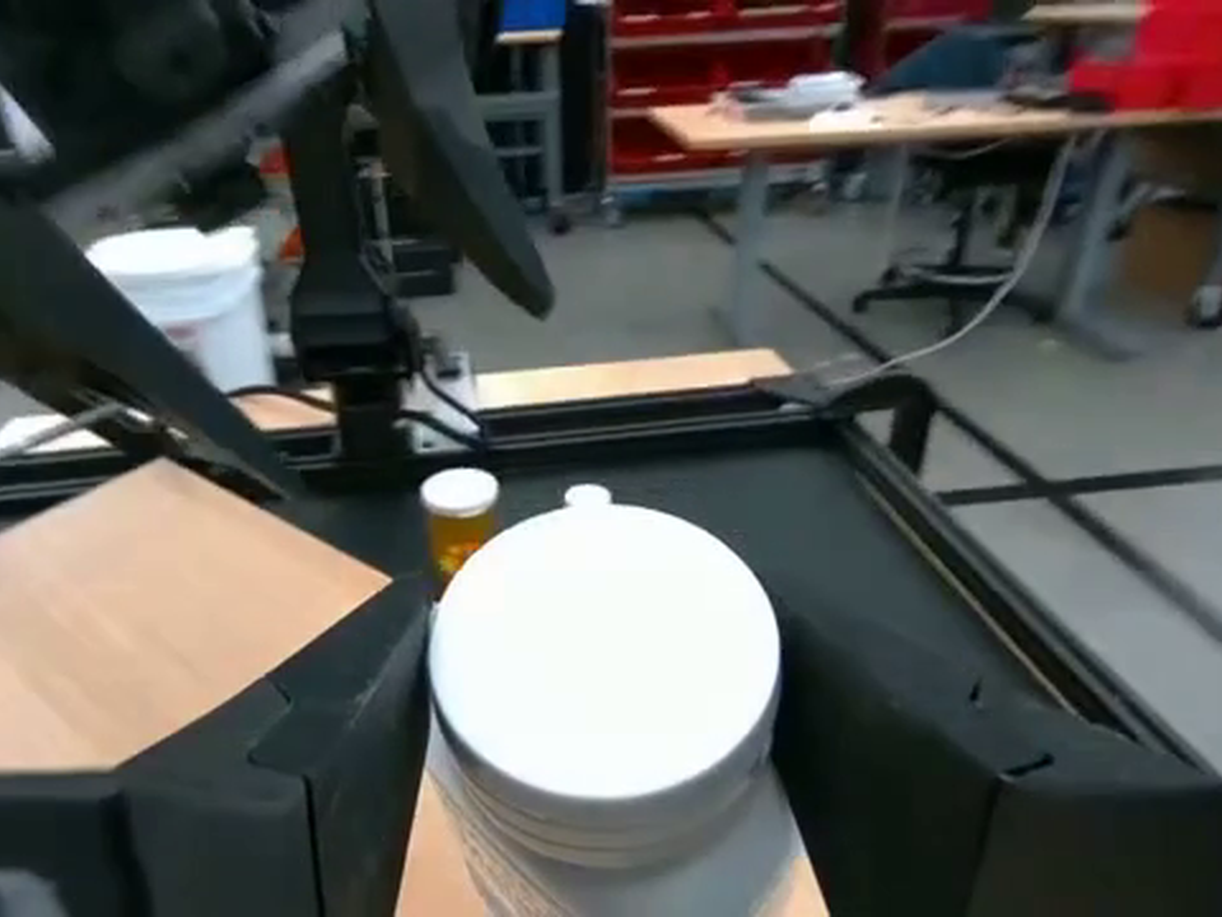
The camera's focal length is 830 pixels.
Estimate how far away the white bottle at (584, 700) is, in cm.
8.4
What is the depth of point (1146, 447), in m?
2.151
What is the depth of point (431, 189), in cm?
19.9
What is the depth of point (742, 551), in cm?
54.0
